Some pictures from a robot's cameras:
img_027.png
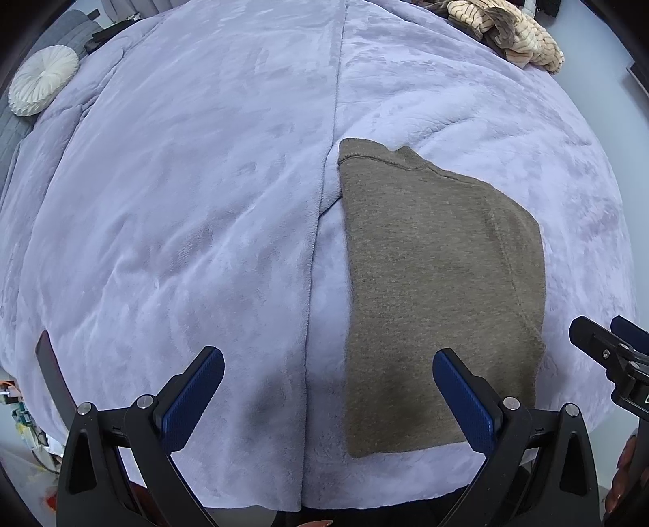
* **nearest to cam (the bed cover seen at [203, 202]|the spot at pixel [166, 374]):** The spot at pixel [166, 374].
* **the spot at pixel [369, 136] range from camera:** 283 millimetres.
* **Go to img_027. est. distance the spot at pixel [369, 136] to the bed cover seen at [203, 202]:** 224 millimetres.
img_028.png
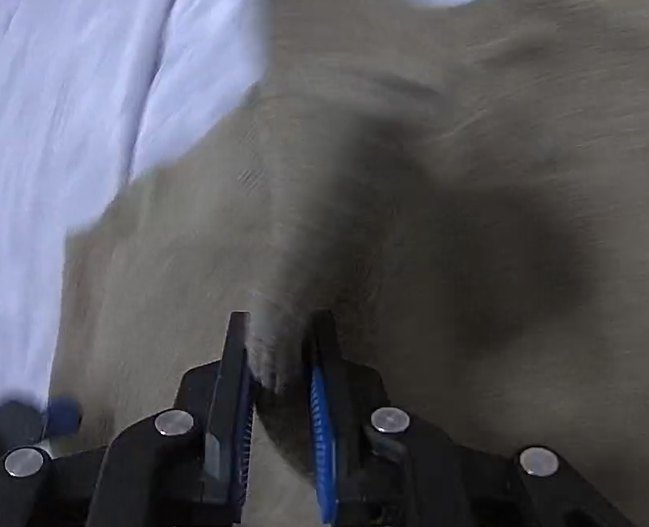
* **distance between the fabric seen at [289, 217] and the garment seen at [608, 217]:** 86 millimetres.
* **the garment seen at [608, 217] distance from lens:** 115 millimetres.
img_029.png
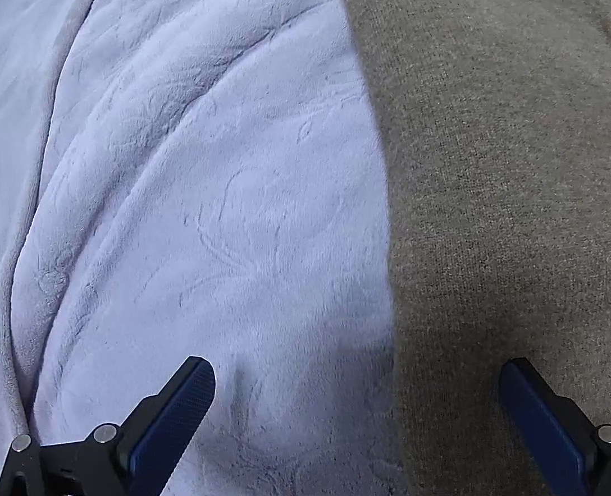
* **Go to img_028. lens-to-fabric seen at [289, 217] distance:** 127 millimetres.
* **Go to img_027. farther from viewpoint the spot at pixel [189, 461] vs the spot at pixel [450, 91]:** The spot at pixel [450, 91].
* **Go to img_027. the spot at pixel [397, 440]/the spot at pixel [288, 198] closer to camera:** The spot at pixel [397, 440].
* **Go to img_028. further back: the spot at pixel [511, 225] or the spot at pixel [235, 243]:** The spot at pixel [235, 243].
